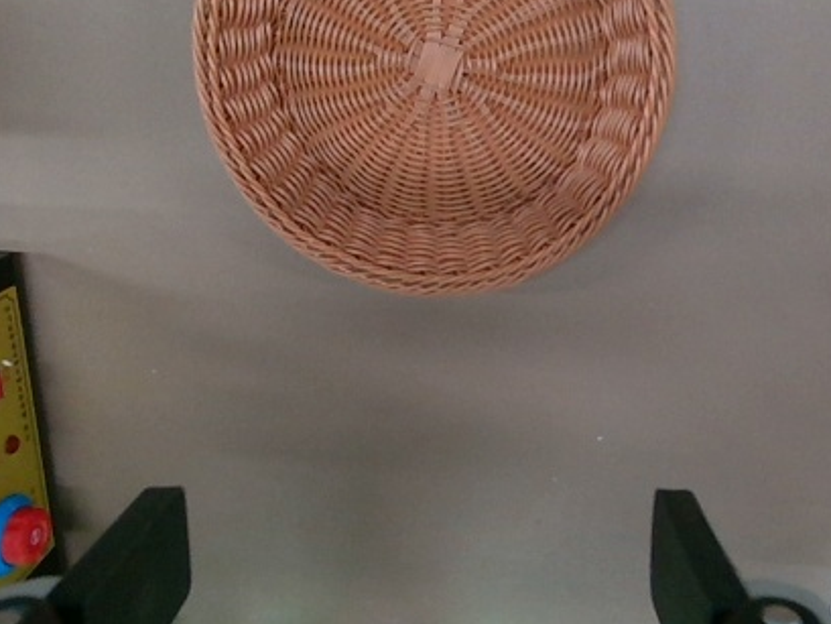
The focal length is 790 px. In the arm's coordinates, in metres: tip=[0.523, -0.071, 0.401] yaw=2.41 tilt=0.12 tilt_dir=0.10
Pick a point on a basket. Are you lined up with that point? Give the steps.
Basket: at (435, 47)
Where the gripper would land: (511, 180)
Gap right in the picture ≈ -0.050 m
Gap up in the picture ≈ 0.088 m
Picture right, in the arm's axes = (cos(yaw), sin(yaw)) = (cos(2.41), sin(2.41)) = (-0.744, 0.668)
Picture up, in the arm's axes = (-sin(yaw), cos(yaw)) = (-0.668, -0.744)
Move = gap right * picture right + gap up * picture up = -0.050 * (-0.744, 0.668) + 0.088 * (-0.668, -0.744) = (-0.022, -0.099) m
Goal = tip + move = (0.523, -0.071) + (-0.022, -0.099) = (0.501, -0.170) m
Distance to move = sqrt((-0.022)^2 + (-0.099)^2) = 0.101 m
Lined up (within 0.02 m)? 0.101 >= 0.02, so no
